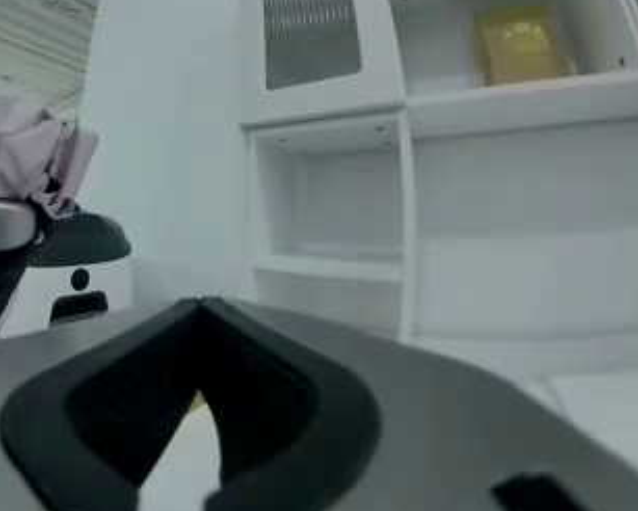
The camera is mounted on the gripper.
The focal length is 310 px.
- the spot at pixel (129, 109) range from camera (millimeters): 962
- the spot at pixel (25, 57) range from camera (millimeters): 1659
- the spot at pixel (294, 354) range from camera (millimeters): 86
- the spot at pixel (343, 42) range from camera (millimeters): 458
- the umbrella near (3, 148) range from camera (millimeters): 89
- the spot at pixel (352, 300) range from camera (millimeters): 766
